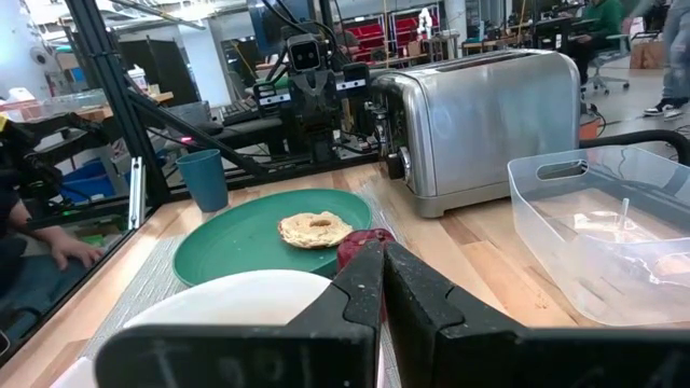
estimated 3D distance, the spot at (334, 163) to the spot at (418, 210): 0.320 m
the spot at (667, 260) or the spot at (348, 169) farther away: the spot at (348, 169)
the spot at (63, 147) minus the spot at (664, 216) depth: 0.329 m
additional distance the spot at (185, 111) beyond the spot at (418, 210): 0.692 m
measured distance the spot at (664, 216) to the spot at (185, 111): 1.250 m
estimated depth of the spot at (334, 163): 0.769 m
